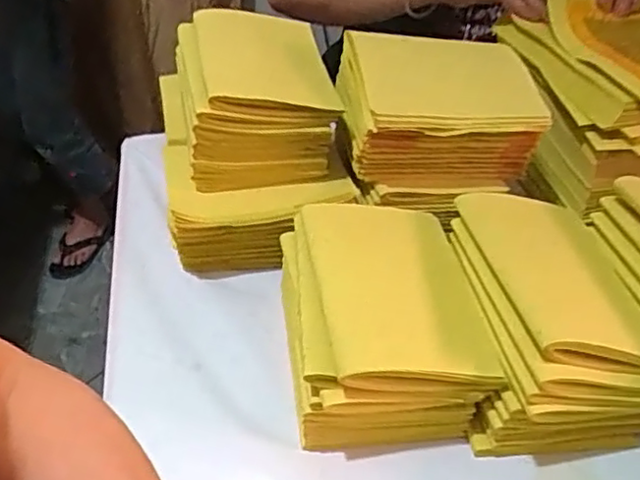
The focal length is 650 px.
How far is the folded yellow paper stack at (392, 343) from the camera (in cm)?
49.0
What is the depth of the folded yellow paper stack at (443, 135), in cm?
58.4
